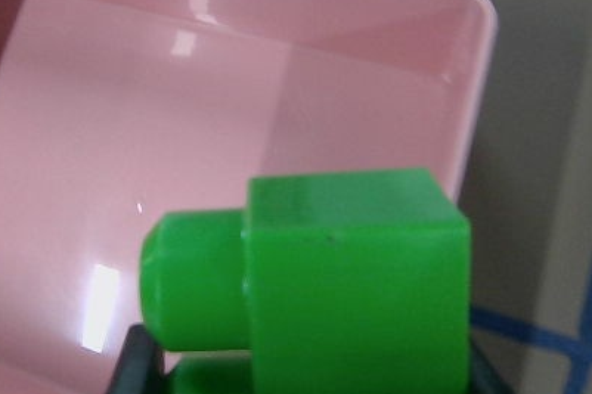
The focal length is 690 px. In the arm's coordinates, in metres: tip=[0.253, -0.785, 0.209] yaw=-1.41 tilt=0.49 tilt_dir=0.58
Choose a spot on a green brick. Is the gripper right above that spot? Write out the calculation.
Green brick: at (344, 316)
Spot straight below the gripper: (356, 349)
Offset right in the image ≈ 0.016 m
Offset up in the image ≈ 0.006 m
Image right, in the arm's axes = (cos(yaw), sin(yaw)) = (cos(-1.41), sin(-1.41)) = (0.160, -0.987)
Image up, in the arm's axes = (-sin(yaw), cos(yaw)) = (0.987, 0.160)
Move = offset right × image right + offset up × image up = 0.016 × (0.160, -0.987) + 0.006 × (0.987, 0.160) = (0.008, -0.015) m
New position = tip + move = (0.253, -0.785) + (0.008, -0.015) = (0.261, -0.800) m
Distance to move = √(0.008² + (-0.015)²) = 0.017 m
Lined up (within 0.02 m)? 0.017 < 0.02, so yes
